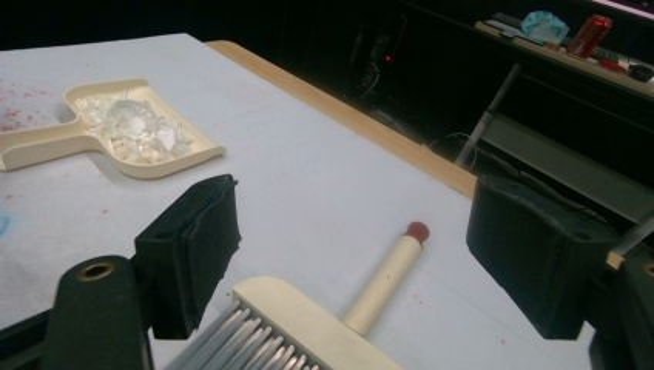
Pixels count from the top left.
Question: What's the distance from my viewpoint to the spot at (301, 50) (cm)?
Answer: I'd estimate 150.9 cm.

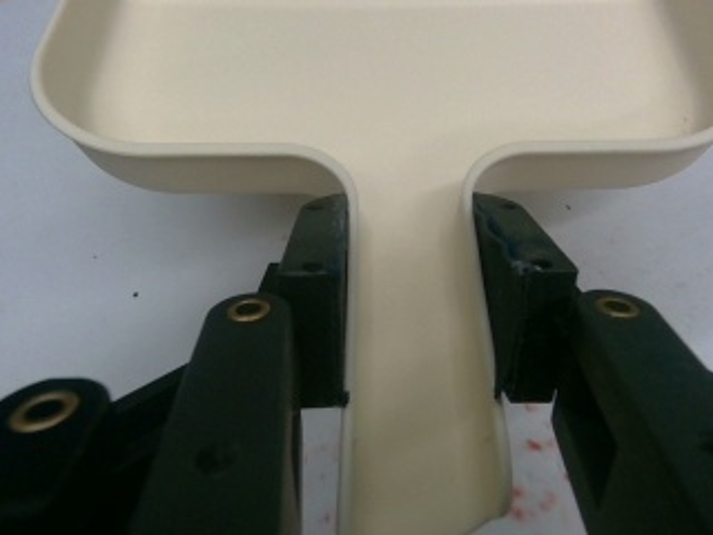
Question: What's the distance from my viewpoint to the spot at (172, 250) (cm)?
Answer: I'd estimate 18.6 cm.

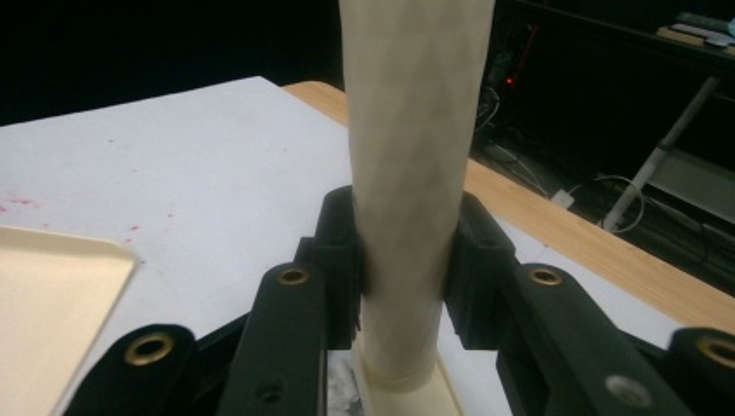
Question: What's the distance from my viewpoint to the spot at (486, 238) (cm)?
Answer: I'd estimate 7.9 cm.

